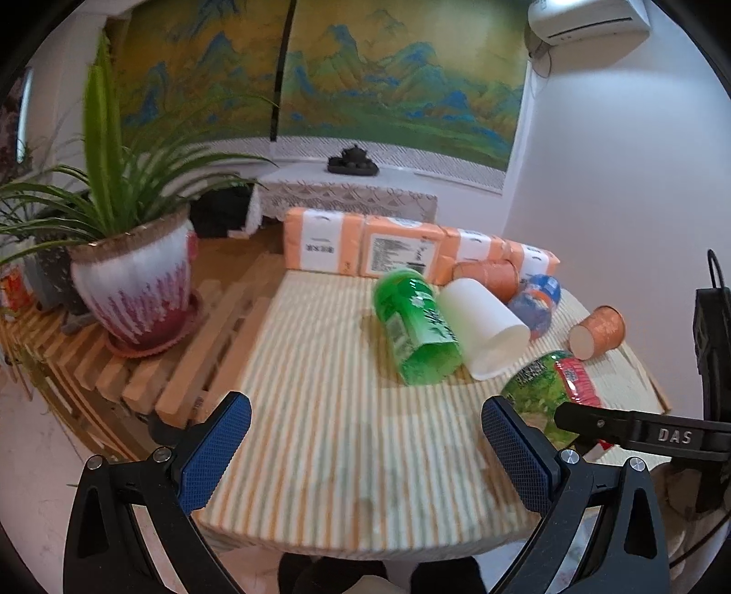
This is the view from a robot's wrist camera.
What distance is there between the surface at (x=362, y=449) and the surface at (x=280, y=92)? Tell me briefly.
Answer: Measured point to point, the surface at (x=362, y=449) and the surface at (x=280, y=92) are 1831mm apart.
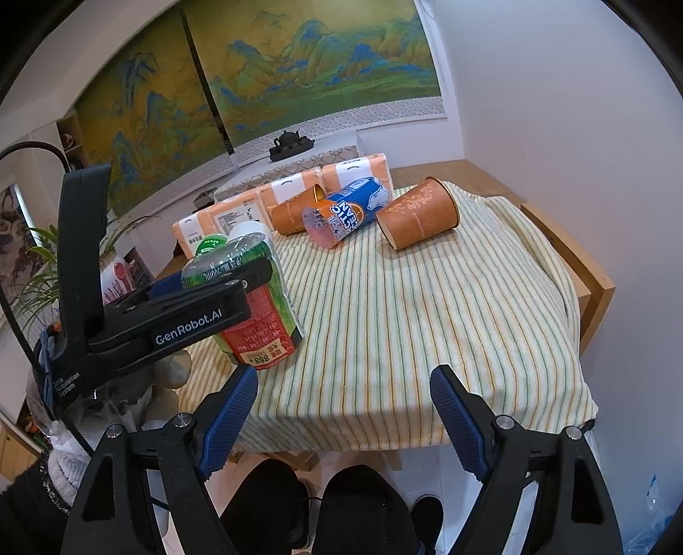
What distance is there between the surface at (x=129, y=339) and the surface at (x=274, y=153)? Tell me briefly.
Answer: Measured point to point, the surface at (x=129, y=339) and the surface at (x=274, y=153) are 1397mm apart.
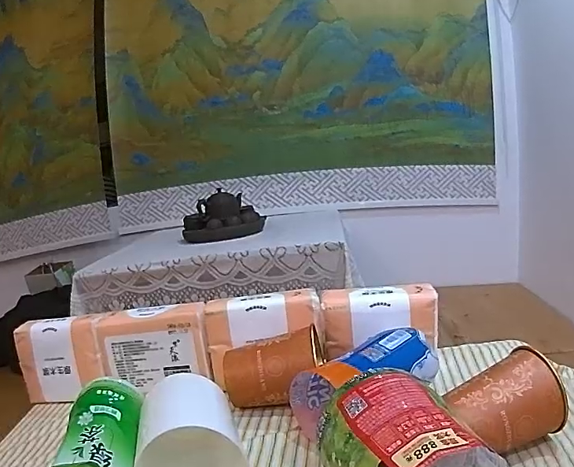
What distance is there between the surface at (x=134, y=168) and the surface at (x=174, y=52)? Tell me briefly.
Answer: Measured point to point, the surface at (x=134, y=168) and the surface at (x=174, y=52) are 477mm apart.
